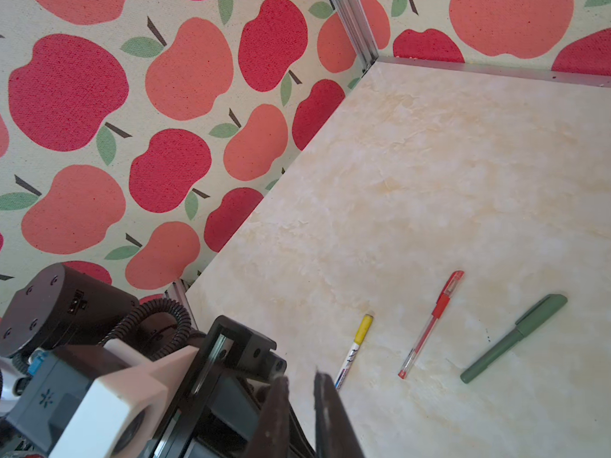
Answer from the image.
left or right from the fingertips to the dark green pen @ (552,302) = right
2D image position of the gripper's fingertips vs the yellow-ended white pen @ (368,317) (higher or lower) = lower
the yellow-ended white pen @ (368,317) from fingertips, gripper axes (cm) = right 10.0, down 21.7 and forward 26.8
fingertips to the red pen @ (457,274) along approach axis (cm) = 26.5
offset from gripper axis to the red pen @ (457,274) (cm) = right 20.9 and down 14.5
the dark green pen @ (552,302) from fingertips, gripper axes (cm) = right 27.7, down 13.1 and forward 19.6
